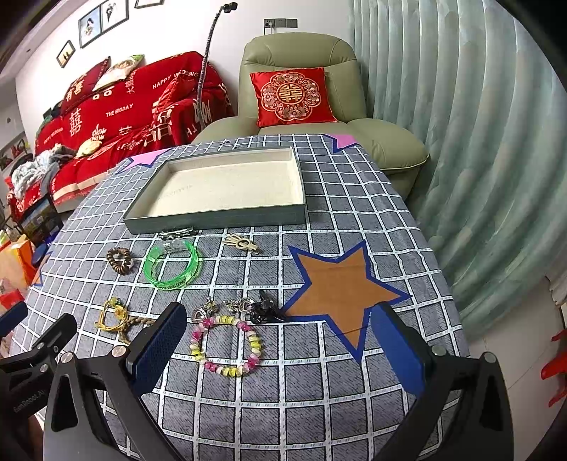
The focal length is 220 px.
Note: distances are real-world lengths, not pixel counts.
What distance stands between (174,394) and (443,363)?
0.216 meters

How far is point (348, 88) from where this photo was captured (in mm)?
993

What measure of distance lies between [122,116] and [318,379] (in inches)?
79.64

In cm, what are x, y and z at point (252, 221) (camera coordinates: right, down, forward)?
(-3.5, -3.0, 30.4)

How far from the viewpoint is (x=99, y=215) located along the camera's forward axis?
36.6 cm

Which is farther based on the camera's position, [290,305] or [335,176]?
[335,176]

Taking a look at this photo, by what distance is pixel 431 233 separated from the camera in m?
0.752

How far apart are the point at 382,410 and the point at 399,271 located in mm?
170

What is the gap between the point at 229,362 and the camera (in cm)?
18.3

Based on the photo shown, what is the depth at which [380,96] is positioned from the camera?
38.53 inches

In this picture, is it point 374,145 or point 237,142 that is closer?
point 237,142

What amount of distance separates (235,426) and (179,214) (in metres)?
0.271

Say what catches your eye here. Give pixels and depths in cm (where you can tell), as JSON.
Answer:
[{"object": "green bangle", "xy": [173, 265]}, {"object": "black clip", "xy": [263, 312], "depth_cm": 20.8}, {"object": "shallow grey tray", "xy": [216, 220], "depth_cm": 29.9}, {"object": "green armchair", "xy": [345, 88], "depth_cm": 99.0}, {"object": "curtain", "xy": [479, 142]}, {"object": "pink-yellow bead bracelet", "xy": [226, 345]}]

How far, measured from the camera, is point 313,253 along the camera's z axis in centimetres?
27.3

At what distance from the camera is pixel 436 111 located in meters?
0.576

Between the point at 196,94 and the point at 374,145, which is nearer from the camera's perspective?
the point at 374,145

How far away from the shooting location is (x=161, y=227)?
304mm

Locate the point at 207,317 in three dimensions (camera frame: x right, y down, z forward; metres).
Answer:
(-0.074, 0.079, 0.215)
